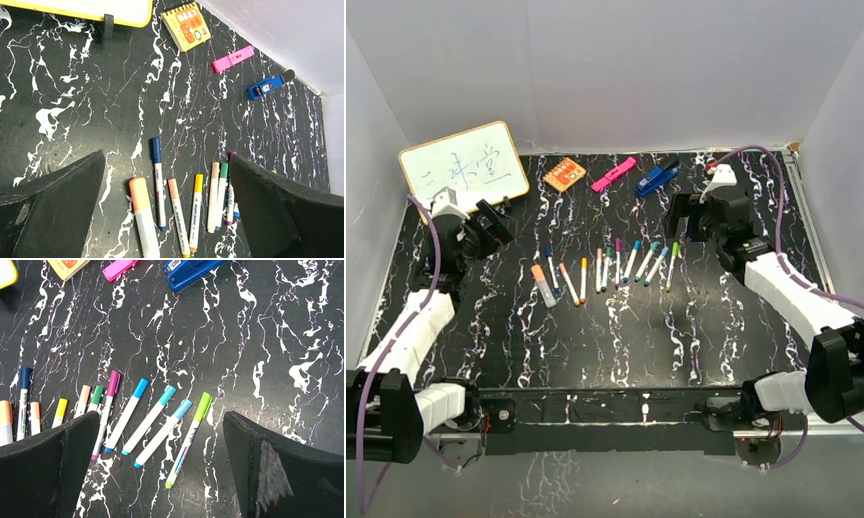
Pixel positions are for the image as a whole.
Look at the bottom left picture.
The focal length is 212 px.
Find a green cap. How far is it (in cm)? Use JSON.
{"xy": [202, 407], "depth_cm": 29.4}
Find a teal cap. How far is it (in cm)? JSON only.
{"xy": [167, 395], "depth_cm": 31.0}
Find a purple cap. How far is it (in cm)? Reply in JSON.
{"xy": [114, 382], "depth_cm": 33.4}
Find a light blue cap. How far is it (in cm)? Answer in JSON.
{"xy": [183, 408], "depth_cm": 30.1}
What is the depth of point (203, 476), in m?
0.29
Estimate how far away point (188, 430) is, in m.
0.30
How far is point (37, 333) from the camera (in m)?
0.40
